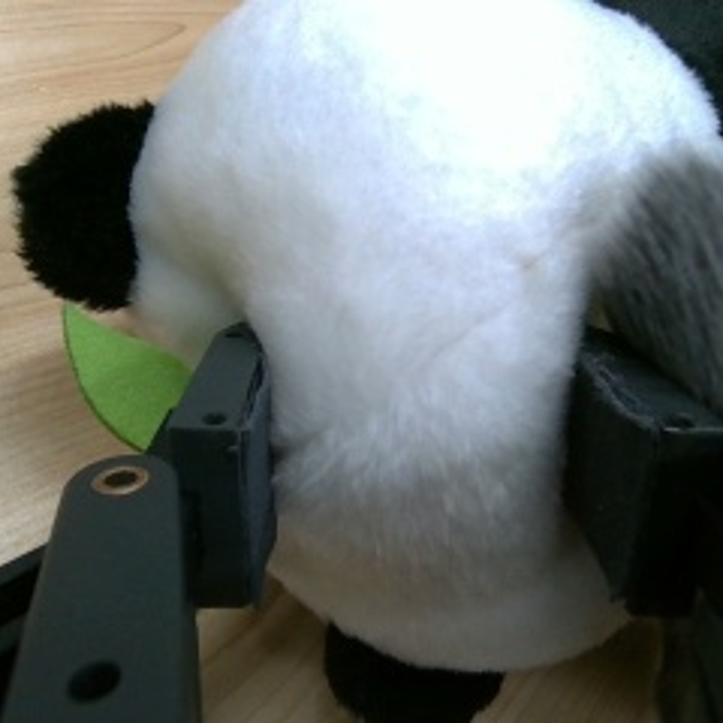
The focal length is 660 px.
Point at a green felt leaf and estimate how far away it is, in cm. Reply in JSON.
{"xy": [134, 378], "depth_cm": 14.1}
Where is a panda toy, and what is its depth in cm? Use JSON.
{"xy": [417, 173], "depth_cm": 9.3}
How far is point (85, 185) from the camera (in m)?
0.116
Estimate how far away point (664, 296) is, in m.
0.081
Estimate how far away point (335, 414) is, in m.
0.087
